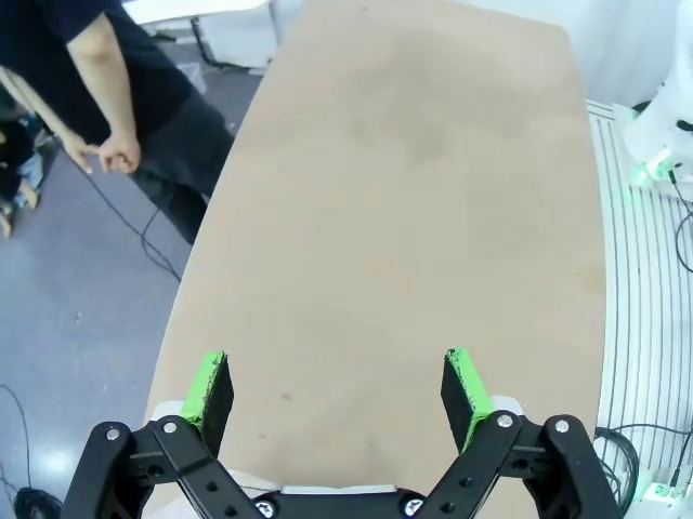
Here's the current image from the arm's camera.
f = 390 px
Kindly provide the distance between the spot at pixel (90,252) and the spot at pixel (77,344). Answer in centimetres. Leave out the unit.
44

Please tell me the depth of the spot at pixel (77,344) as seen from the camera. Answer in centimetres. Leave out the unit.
145

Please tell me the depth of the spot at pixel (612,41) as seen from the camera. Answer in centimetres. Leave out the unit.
103

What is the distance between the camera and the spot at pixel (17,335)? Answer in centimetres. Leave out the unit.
148

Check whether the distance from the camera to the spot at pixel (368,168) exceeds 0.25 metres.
Yep.

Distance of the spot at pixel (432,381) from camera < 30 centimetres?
Nope.

